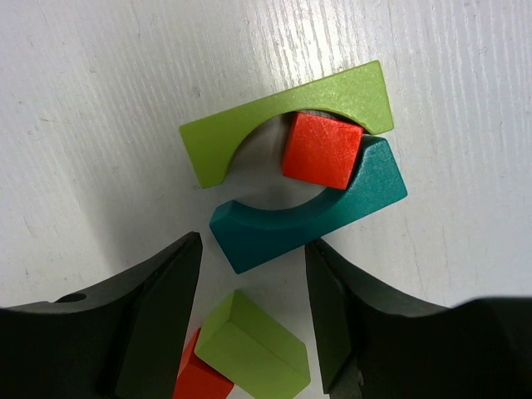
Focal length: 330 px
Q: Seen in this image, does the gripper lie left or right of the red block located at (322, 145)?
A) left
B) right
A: A) left
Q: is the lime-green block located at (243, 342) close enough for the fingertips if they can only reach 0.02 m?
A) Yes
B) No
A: B) No
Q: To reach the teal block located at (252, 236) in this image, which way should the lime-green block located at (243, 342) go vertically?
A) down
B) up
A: B) up
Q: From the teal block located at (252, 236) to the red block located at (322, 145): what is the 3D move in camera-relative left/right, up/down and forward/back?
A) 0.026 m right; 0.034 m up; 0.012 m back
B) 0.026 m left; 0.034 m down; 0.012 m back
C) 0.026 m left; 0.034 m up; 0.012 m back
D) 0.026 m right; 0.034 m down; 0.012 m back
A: A) 0.026 m right; 0.034 m up; 0.012 m back
